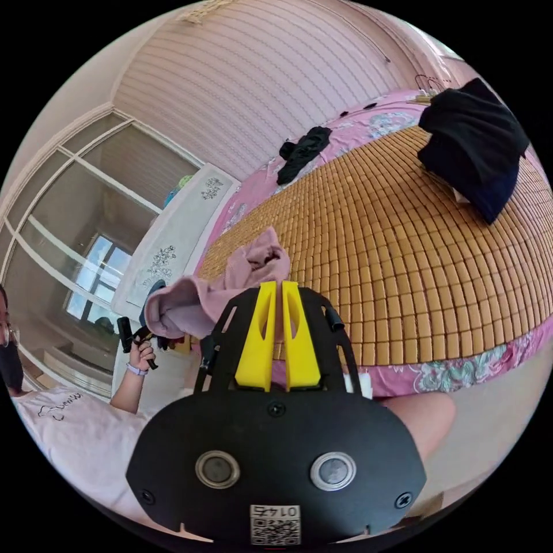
Operator: Could you estimate how far the surface at (401, 161) is from the camera? I need it in millimetres. Digits only.
Robot: 347
Operator: is the surface at (302, 140) more distant from the lens than the surface at (281, 205)
Robot: Yes
Operator: Determine the distance from the surface at (253, 144) to the surface at (281, 205). I need it in millimetres. Digits only.
Robot: 1341
Operator: What's the 3D distance the surface at (302, 140) to the surface at (339, 292)? I need it in millimetres. Digits only.
Robot: 1148
Operator: From where this photo was taken, how far away is the surface at (253, 144)? I need it in millimetres. Digits only.
Robot: 1402
